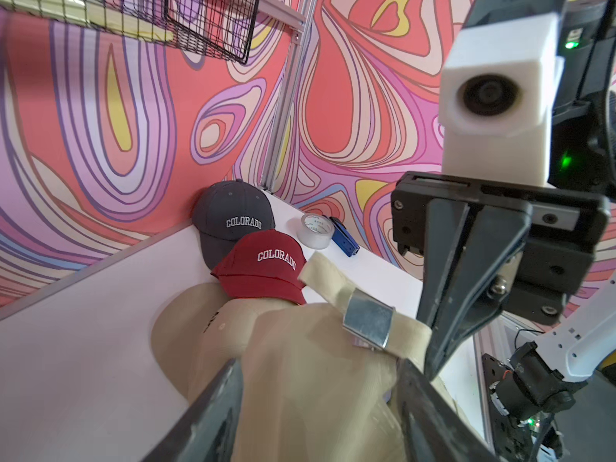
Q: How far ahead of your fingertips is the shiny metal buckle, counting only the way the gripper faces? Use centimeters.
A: Roughly 1.8 centimeters.
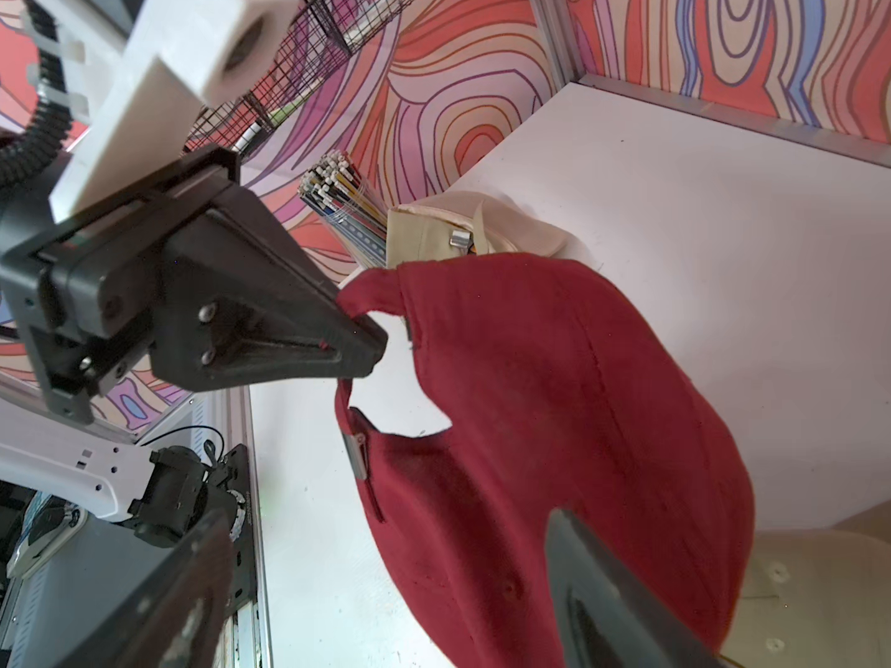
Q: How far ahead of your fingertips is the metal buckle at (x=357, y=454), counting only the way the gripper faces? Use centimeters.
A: Roughly 5.4 centimeters.
